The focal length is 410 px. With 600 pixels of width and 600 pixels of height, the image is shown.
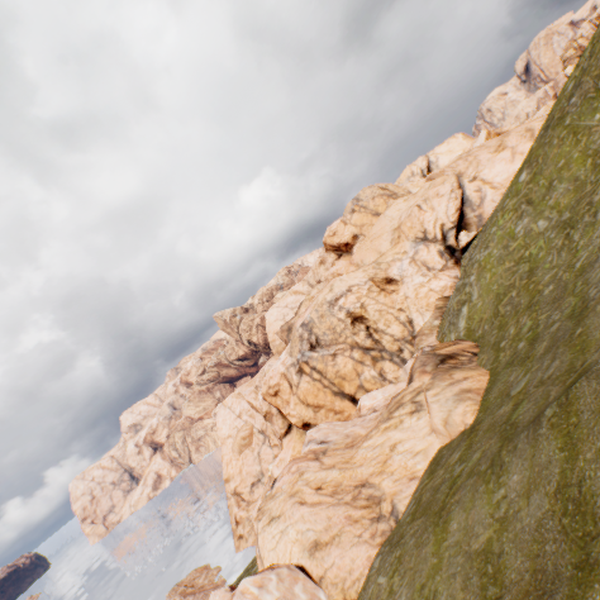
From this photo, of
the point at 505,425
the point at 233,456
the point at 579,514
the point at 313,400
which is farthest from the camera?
the point at 233,456

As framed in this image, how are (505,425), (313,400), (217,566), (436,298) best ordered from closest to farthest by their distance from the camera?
(505,425), (436,298), (313,400), (217,566)

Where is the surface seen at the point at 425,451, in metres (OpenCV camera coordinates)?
(7.31, 8.87, 23.77)

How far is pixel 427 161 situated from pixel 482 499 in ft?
246

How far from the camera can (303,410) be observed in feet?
163

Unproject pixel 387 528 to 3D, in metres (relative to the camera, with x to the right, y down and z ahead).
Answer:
(4.36, 11.43, 20.09)

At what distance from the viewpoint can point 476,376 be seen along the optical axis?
2470cm

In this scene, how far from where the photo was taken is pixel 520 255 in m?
30.8

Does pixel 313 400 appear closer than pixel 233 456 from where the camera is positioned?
Yes

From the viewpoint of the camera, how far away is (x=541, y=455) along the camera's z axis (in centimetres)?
1150

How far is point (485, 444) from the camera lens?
16512 mm

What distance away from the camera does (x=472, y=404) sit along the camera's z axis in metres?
22.3

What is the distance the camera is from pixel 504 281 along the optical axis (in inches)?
1215

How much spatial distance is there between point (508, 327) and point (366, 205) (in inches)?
1814

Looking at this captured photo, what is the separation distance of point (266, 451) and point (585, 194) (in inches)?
2264

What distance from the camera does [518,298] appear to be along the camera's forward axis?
92.6 feet

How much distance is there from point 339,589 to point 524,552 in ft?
40.2

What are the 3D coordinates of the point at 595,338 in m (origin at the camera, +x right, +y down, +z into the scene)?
(10.16, 1.36, 14.51)

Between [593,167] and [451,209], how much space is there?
20.0m

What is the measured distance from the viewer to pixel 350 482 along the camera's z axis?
2422 centimetres

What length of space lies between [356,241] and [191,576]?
60304mm

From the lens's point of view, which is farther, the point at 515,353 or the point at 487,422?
the point at 515,353

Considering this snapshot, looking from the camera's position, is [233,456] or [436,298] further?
[233,456]
